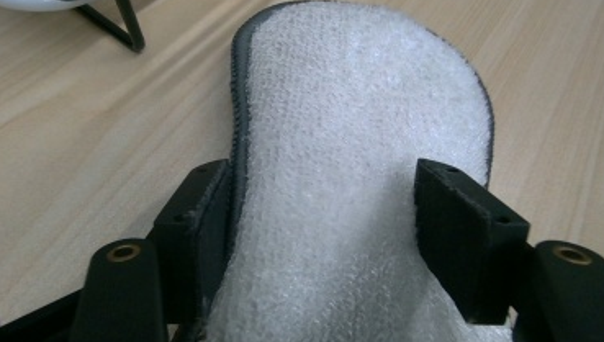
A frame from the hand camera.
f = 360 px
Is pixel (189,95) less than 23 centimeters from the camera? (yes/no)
yes
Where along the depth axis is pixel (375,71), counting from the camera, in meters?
About 0.125 meters from the camera.
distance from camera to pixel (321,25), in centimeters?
About 13.0 centimeters.
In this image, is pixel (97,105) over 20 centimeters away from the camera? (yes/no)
no
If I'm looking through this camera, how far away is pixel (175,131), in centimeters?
12.0 centimeters, roughly.
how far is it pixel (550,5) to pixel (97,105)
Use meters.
I'd say 0.223 meters.
